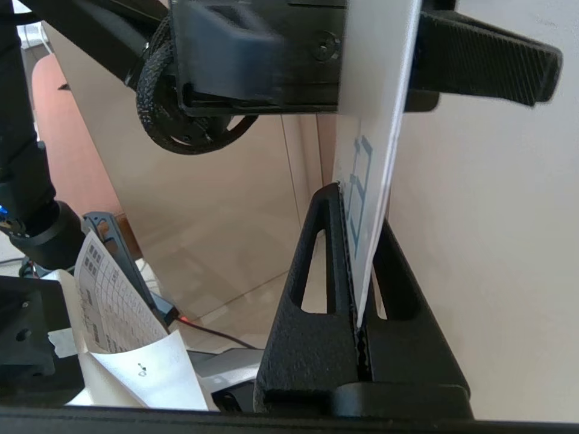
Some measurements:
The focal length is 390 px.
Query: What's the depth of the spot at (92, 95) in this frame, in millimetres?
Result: 633 millimetres
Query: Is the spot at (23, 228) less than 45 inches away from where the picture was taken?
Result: Yes
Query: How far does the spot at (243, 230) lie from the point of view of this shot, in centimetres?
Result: 93.4 centimetres
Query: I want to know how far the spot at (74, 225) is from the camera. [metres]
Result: 0.603 metres
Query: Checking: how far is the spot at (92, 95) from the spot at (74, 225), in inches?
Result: 8.3 inches
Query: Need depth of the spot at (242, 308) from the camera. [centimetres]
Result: 111.3 centimetres
